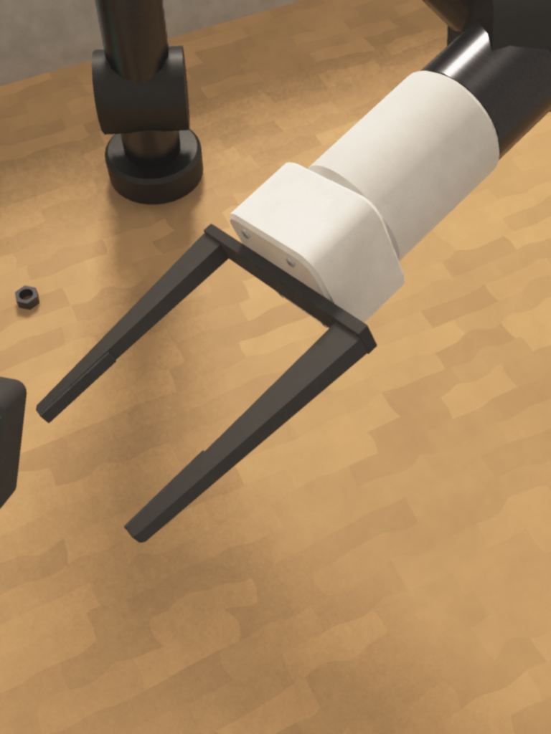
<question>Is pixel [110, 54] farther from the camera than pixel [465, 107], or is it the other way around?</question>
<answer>Pixel [110, 54]</answer>
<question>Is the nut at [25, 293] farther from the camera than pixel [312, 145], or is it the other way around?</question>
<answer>Pixel [312, 145]</answer>
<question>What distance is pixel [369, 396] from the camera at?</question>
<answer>65.7 centimetres</answer>
